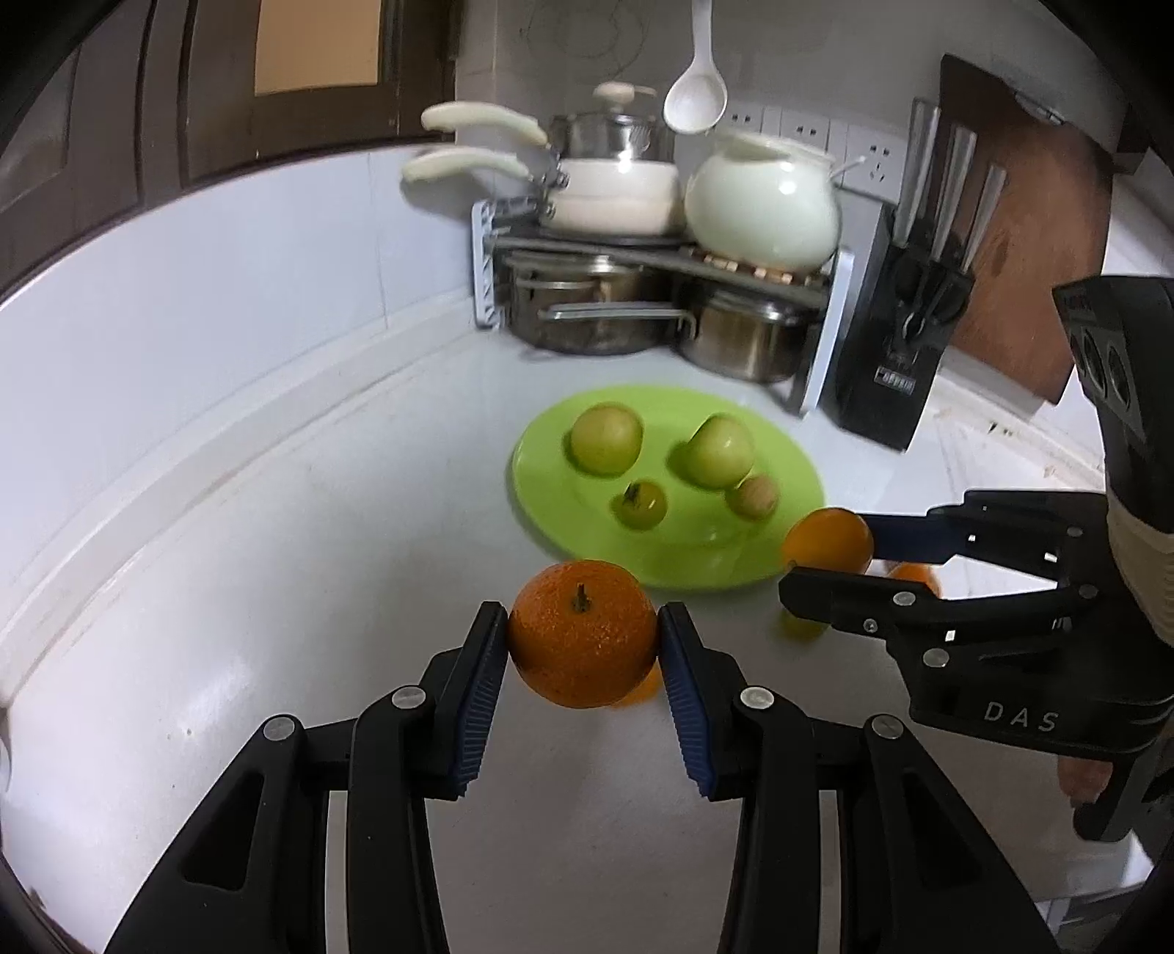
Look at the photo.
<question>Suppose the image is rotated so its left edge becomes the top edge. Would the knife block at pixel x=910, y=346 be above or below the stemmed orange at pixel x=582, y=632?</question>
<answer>below</answer>
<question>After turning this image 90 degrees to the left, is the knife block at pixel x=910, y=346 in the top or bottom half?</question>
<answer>top</answer>
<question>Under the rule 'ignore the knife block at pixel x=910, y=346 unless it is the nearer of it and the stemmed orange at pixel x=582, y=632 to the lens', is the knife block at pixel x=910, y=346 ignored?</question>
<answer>yes</answer>
